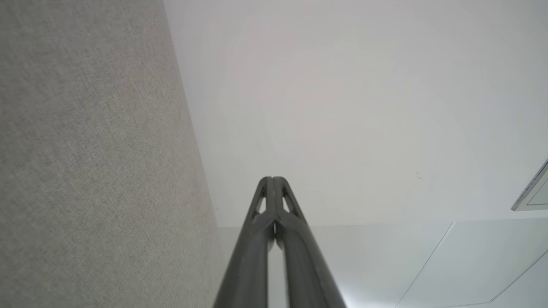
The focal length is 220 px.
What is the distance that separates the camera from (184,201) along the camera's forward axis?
339 mm

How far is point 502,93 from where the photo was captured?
485mm

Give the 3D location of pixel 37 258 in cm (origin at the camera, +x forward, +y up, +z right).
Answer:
(13.1, -6.5, -14.5)

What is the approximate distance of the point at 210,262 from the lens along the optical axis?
47.6 centimetres

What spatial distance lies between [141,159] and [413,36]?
1.713 feet

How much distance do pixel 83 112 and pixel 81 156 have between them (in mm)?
33

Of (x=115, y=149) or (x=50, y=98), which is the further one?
(x=115, y=149)

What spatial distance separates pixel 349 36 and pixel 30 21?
471mm

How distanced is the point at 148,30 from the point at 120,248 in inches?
9.37

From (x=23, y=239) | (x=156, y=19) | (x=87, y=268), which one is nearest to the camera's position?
(x=23, y=239)

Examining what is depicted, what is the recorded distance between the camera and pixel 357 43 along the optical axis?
1.499 feet

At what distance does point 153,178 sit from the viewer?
0.844 ft

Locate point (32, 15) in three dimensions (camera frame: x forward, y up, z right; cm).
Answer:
(12.6, 8.5, -14.8)

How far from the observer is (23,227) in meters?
0.124

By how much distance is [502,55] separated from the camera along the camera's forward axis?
1.441 feet

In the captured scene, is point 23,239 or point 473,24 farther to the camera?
point 473,24

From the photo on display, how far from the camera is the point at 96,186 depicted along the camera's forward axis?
0.175 m

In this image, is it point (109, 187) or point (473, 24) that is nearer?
point (109, 187)

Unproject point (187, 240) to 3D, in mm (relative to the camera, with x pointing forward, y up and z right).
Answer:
(347, -132, -133)

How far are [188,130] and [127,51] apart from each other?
6.72 inches

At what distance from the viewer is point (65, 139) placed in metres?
0.150

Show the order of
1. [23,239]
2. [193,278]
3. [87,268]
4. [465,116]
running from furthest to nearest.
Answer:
[465,116] > [193,278] > [87,268] > [23,239]

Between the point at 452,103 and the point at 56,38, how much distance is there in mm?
663
